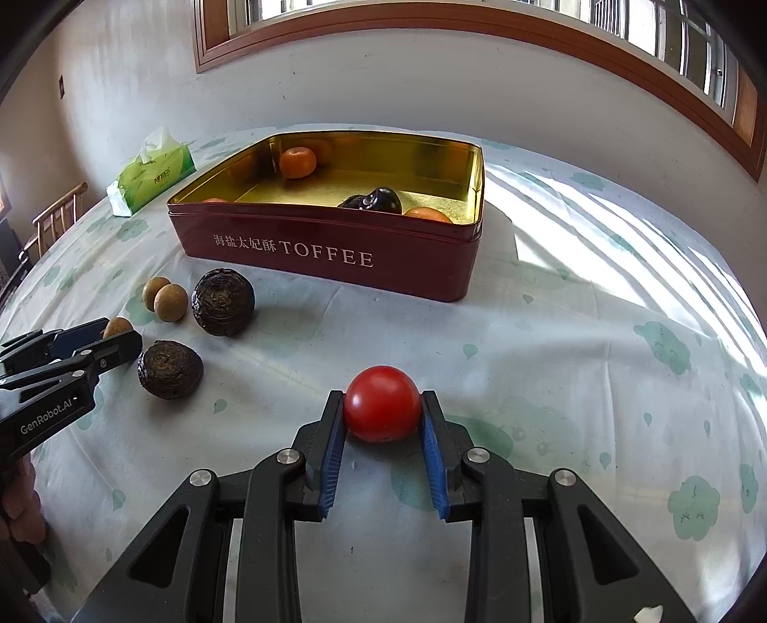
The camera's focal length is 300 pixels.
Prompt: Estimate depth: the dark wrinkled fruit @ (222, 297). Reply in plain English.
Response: Estimated at 0.144 m.

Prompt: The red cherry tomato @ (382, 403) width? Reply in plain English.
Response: roughly 0.029 m

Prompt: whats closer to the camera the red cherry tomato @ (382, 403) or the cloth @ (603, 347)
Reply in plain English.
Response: The red cherry tomato is closest.

